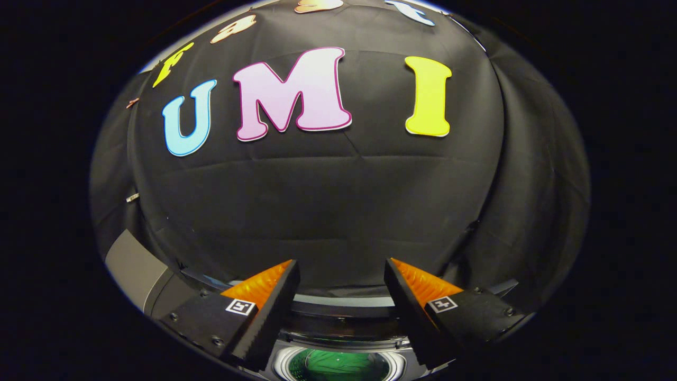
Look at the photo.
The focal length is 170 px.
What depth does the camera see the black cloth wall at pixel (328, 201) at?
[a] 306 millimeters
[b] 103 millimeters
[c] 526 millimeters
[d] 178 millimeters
c
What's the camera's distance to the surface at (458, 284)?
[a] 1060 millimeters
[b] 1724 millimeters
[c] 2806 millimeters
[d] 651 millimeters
d
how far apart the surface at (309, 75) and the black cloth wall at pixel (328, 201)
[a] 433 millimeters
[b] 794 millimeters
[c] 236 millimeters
a
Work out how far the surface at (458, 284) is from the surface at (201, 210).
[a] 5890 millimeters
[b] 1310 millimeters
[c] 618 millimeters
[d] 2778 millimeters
b
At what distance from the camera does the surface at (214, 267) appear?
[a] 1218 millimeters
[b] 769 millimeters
b
